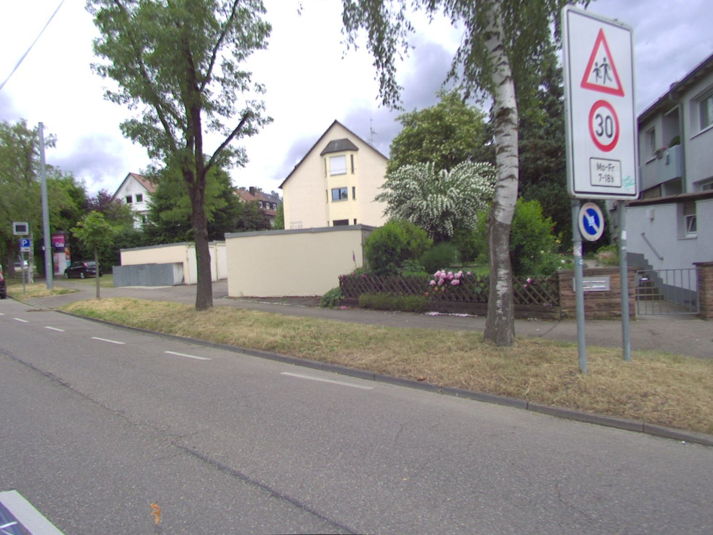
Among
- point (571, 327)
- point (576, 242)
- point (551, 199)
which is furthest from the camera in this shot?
point (551, 199)

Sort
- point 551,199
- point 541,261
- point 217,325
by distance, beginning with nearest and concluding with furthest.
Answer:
point 217,325 → point 541,261 → point 551,199

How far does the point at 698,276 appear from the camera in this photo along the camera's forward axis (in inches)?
384

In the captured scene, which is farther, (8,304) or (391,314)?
(8,304)

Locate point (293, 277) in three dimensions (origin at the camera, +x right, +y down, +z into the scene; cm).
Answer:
(-233, 34, 1627)

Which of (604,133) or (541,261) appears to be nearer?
(604,133)

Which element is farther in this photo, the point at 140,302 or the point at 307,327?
the point at 140,302

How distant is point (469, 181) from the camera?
16.8m

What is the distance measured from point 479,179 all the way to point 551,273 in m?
6.71

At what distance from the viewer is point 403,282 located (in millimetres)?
11770

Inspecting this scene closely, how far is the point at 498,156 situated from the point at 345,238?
9510mm

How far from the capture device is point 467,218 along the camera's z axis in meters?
16.8

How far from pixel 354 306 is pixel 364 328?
13.8 feet

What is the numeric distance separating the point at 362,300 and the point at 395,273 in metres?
1.37

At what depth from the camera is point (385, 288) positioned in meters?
12.6

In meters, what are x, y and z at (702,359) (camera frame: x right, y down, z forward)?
(4.19, 1.08, 5.75)

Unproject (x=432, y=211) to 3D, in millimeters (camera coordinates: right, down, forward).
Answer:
(2683, -1953, 16145)

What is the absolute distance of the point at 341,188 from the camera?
38513 mm

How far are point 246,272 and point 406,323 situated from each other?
29.4 ft

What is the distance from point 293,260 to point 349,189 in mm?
23018

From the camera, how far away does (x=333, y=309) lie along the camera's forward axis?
42.4 ft

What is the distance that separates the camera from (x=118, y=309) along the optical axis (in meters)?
14.1

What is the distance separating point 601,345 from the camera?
6623mm
